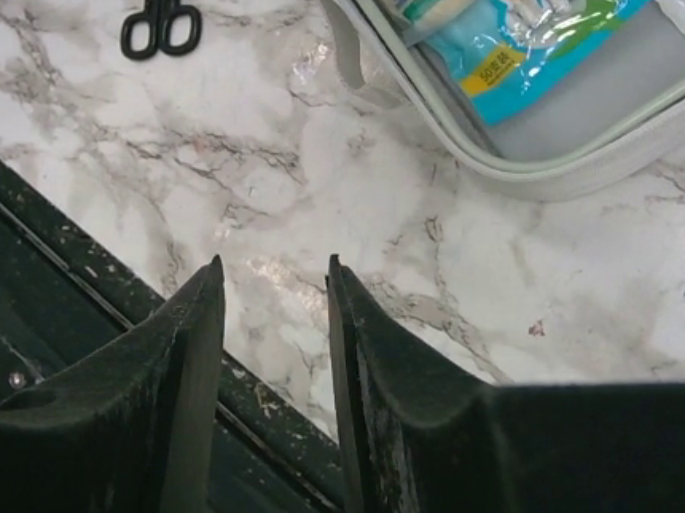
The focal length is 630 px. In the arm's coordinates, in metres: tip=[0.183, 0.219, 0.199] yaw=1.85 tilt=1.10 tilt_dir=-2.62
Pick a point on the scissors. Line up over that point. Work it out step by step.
Scissors: pixel (163, 10)
Spot straight below the gripper: (443, 292)
Offset right in the picture ≈ -0.171 m
Offset up in the picture ≈ 0.184 m
Picture right, in the arm's axes = (cos(yaw), sin(yaw)) = (cos(1.85), sin(1.85)) = (-0.276, 0.961)
Picture up, in the arm's axes = (-sin(yaw), cos(yaw)) = (-0.961, -0.276)
Move = offset right × picture right + offset up × picture up = -0.171 × (-0.276, 0.961) + 0.184 × (-0.961, -0.276) = (-0.130, -0.215) m
Goal = tip + move = (0.183, 0.219) + (-0.130, -0.215) = (0.053, 0.004) m
Length of the move = √((-0.130)² + (-0.215)²) = 0.251 m
Lined up to begin with (within 0.02 m)? 0.251 ≥ 0.02, so no
